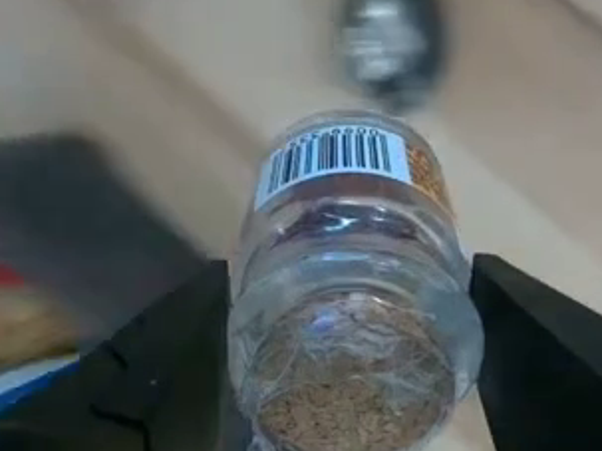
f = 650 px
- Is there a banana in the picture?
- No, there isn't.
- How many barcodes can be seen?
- One barcode.
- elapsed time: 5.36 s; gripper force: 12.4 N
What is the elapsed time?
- The elapsed time is 5.36 s.
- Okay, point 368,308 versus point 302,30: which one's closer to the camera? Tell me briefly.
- Point 368,308 sits closer.
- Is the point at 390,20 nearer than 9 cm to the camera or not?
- no
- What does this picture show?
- A clear jar with brown, grainy contents is held between two dark gripper fingers above a blurry, light-coloured surface.
